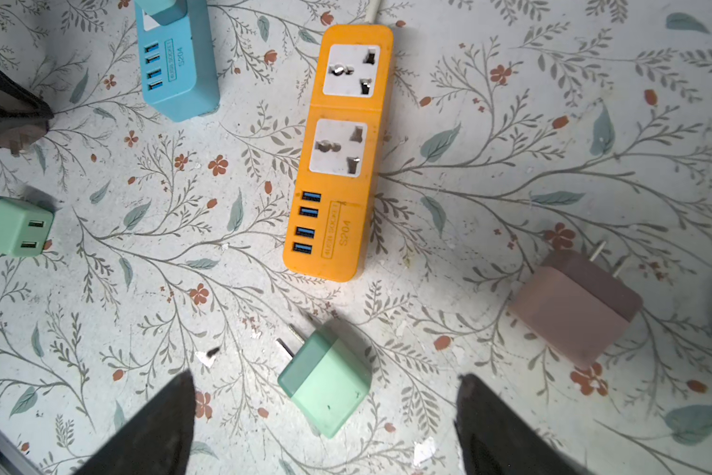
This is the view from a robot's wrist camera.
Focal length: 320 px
<question>If the blue power strip @ (180,92) and the teal plug @ (14,225) were accidentally swapped, on which side of the teal plug @ (14,225) would the blue power strip @ (180,92) then be, left or right?</question>
<answer>left</answer>
<question>Ranked by vertical place in the image, with rank 1 nearest the top edge, which of the blue power strip @ (180,92) or the teal plug @ (14,225) has the higher-numbered rank?</question>
<answer>the teal plug</answer>
<question>If I tell someone standing where the camera is to look left of the blue power strip @ (180,92) to find the teal plug @ (14,225), is that correct advice?</question>
<answer>yes</answer>
<question>Once the picture is rotated 180 degrees, which would have the smaller top-origin y pixel value, the teal plug @ (14,225) or the blue power strip @ (180,92)?</question>
<answer>the teal plug</answer>
